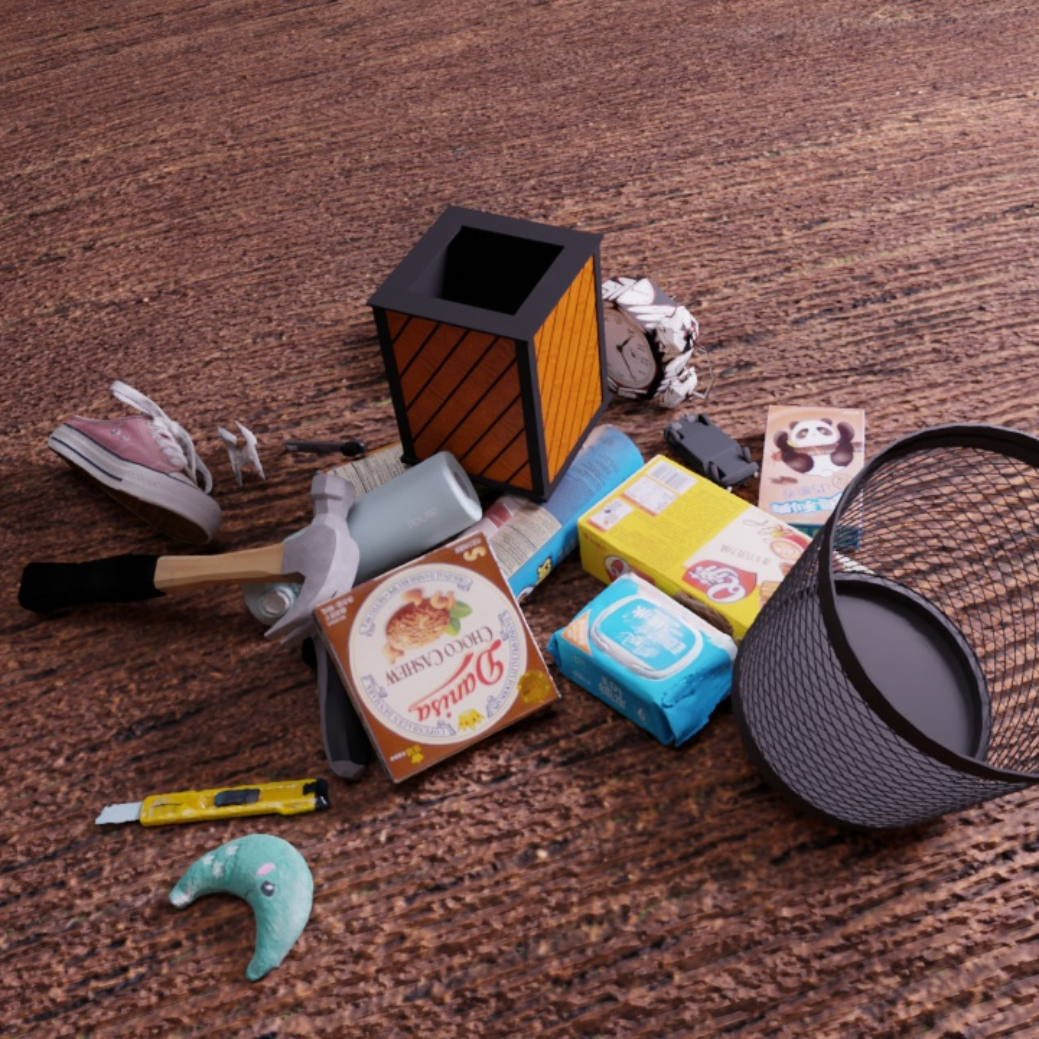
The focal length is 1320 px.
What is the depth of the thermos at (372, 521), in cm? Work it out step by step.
Edges: (245, 604), (472, 483)
Real size across the view ≈ 21.4 cm
Size in the image = √((472 − 245)² + (604 − 483)²) = 257 px
Distance = focal length × real size / size in the image = 1320 × 21.4 / 257 = 109.9 cm
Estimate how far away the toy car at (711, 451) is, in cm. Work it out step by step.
Edges: (671, 421), (746, 480)
Real size across the view ≈ 8.6 cm
Size in the image = √((746 − 671)² + (480 − 421)²) = 95 px
Distance = focal length × real size / size in the image = 1320 × 8.6 / 95 = 119.5 cm
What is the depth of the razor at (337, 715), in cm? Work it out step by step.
Edges: (315, 635), (356, 779)
Real size across the view ≈ 11.9 cm
Size in the image = √((356 − 315)² + (779 − 635)²) = 150 px
Distance = focal length × real size / size in the image = 1320 × 11.9 / 150 = 104.7 cm
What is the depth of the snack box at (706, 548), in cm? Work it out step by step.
Edges: (594, 504), (768, 600)
Real size across the view ≈ 16.2 cm
Size in the image = √((768 − 594)² + (600 − 504)²) = 199 px
Distance = focal length × real size / size in the image = 1320 × 16.2 / 199 = 107.5 cm
